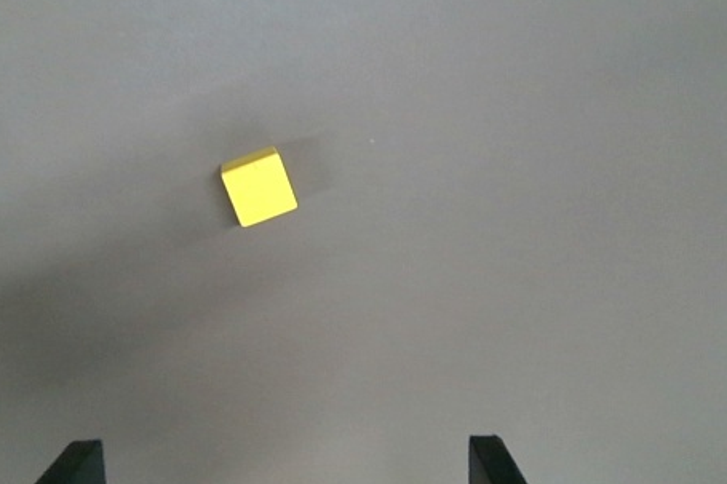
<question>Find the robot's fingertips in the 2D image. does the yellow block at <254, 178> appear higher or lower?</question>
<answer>higher</answer>
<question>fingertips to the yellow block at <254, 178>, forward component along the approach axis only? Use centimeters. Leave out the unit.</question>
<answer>35.5</answer>
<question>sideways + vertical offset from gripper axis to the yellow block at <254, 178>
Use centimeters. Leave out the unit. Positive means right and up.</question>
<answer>[-4.6, 5.7]</answer>
